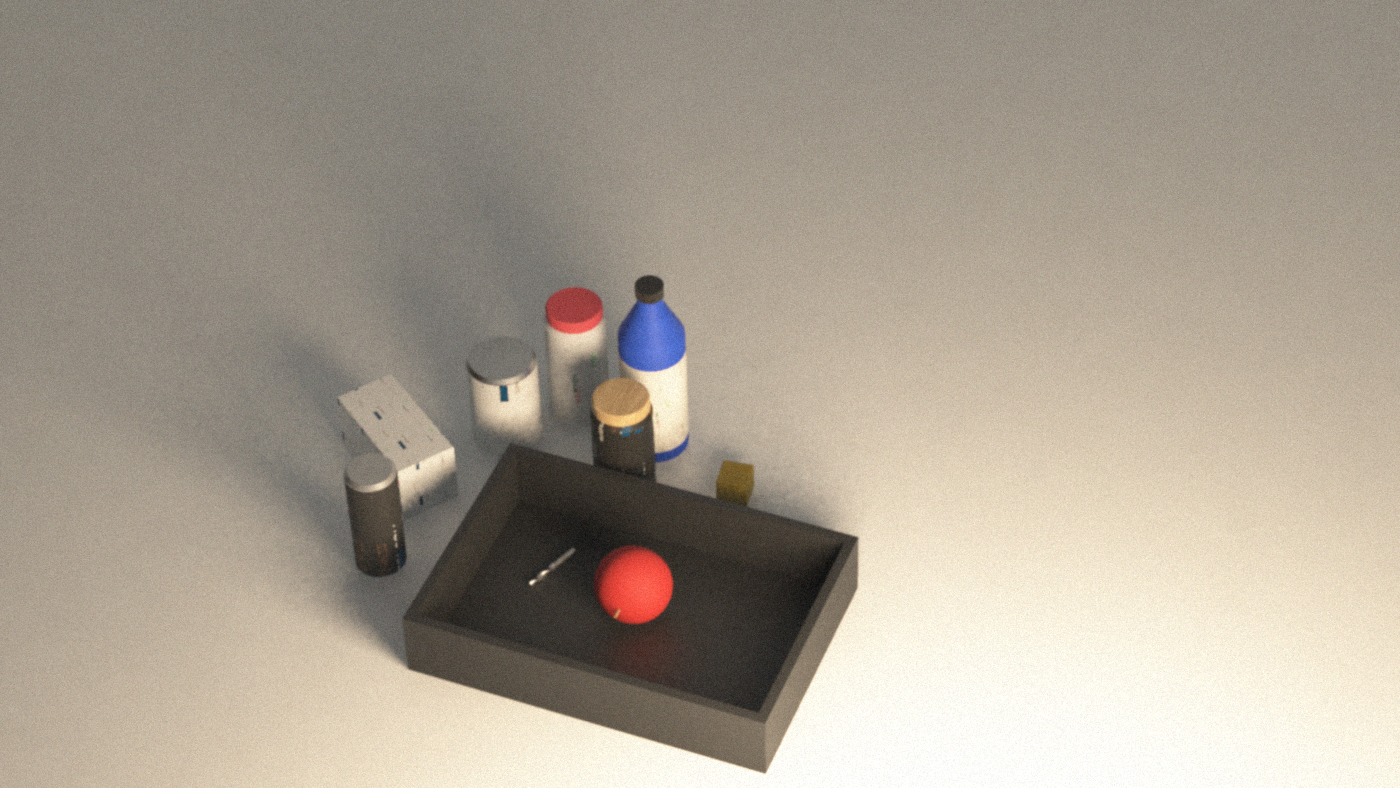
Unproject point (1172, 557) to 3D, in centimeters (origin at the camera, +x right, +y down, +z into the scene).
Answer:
(48.0, 16.6, 351.6)

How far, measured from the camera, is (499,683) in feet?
11.115

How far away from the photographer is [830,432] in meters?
3.656

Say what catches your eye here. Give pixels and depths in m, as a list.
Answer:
- bottle (657, 363): 3.530 m

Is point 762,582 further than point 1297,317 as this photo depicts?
No

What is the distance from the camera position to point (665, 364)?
3535mm

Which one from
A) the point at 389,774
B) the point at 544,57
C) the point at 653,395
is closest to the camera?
the point at 389,774

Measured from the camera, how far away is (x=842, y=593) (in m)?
3.437

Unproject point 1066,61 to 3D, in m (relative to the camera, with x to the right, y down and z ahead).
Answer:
(0.434, -0.394, 4.094)

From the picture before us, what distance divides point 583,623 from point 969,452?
0.464 meters

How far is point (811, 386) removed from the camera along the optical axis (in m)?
3.707

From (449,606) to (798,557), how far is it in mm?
354

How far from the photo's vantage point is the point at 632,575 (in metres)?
3.410

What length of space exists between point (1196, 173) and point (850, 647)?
82.6 cm

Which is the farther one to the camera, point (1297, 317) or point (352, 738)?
point (1297, 317)

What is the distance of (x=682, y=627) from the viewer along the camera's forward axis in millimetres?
3458

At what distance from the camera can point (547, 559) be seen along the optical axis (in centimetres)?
352.9

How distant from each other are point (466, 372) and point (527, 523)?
6.74 inches
